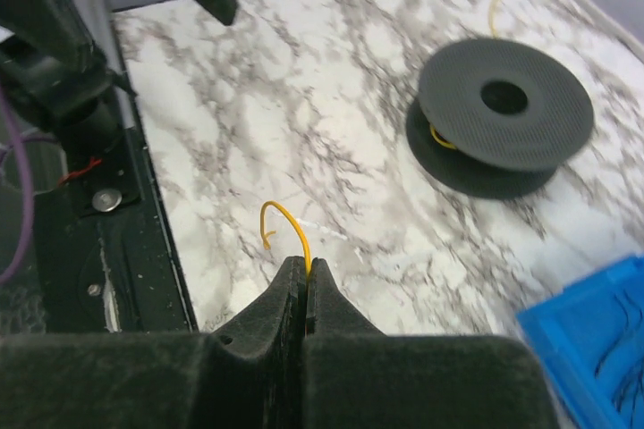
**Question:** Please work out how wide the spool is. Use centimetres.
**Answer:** The real width of the spool is roughly 17.8 centimetres.

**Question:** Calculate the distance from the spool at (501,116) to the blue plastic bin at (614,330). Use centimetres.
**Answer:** The distance separating the spool at (501,116) and the blue plastic bin at (614,330) is roughly 24.5 centimetres.

